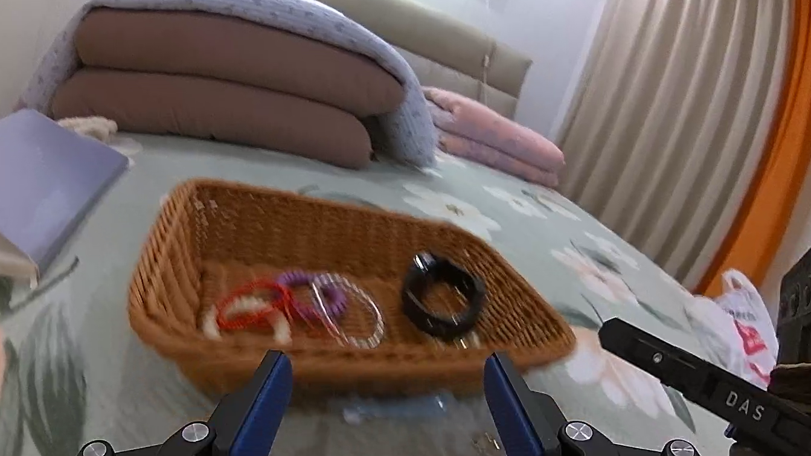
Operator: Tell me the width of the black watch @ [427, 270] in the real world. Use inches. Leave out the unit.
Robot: 2.4
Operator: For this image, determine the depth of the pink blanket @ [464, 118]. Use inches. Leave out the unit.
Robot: 50.9
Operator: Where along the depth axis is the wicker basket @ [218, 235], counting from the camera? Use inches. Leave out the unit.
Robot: 11.0
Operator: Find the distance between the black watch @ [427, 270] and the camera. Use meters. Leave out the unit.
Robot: 0.284
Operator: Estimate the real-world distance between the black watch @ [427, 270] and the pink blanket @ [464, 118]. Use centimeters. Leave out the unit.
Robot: 116.5
